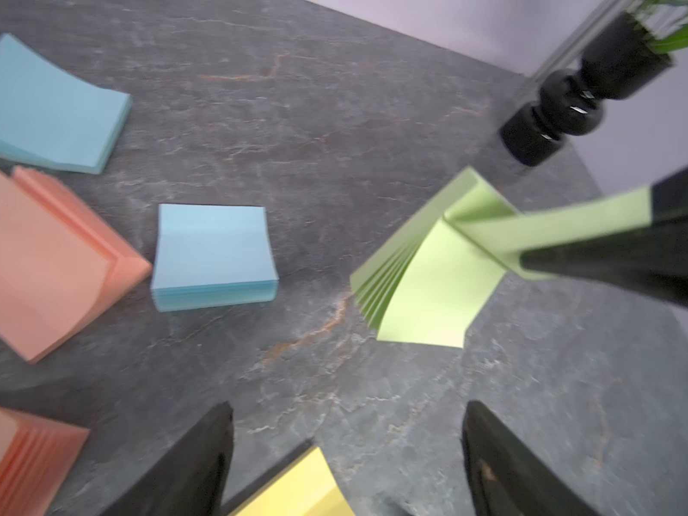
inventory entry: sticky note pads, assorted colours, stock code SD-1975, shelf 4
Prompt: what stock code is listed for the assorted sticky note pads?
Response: SD-1975

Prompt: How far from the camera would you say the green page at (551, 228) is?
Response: 4.0in.

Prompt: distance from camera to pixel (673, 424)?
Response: 14.5in.

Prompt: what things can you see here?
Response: sticky note pads, dark gripper parts, a black vase with greenery, a grey marbled surface

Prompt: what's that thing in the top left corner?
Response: it's a pad of blue sticky notes.

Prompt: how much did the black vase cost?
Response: i can't tell its price from the photo.

